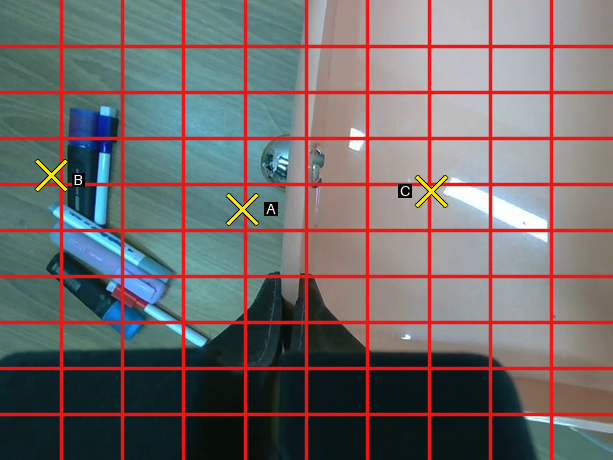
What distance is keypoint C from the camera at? The camera is 17.5 cm from keypoint C.
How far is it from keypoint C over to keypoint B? Close to 35.7 cm.
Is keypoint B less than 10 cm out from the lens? No.
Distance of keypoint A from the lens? Looks like 35.1 cm.
